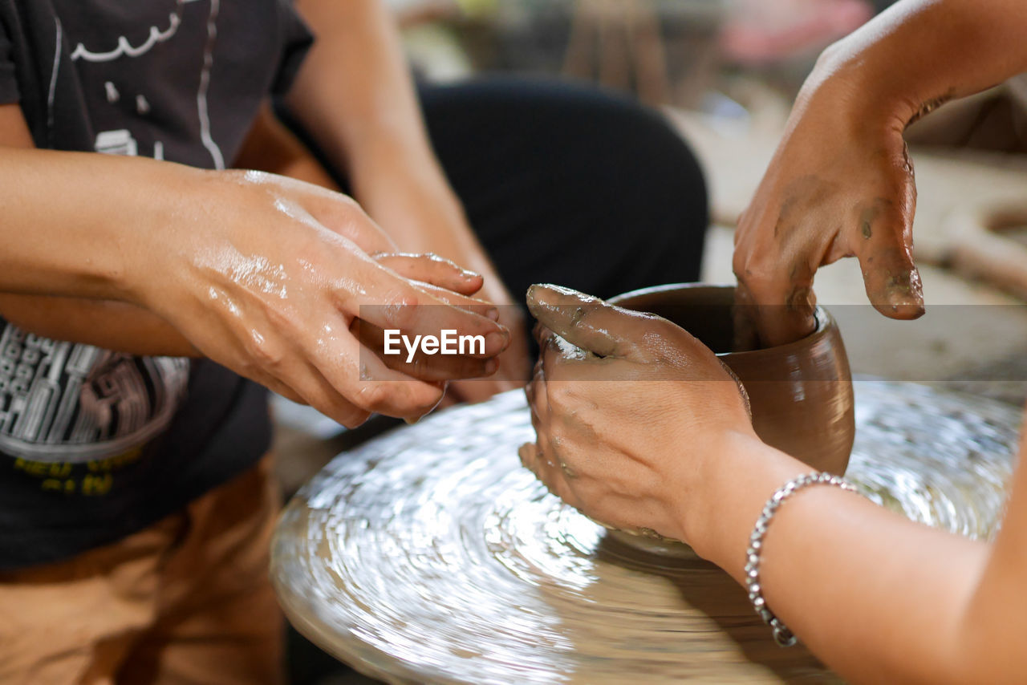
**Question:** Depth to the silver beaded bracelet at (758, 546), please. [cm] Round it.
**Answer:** I'd say 62 centimeters.

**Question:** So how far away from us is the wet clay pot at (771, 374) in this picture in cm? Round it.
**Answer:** Maybe 73 centimeters.

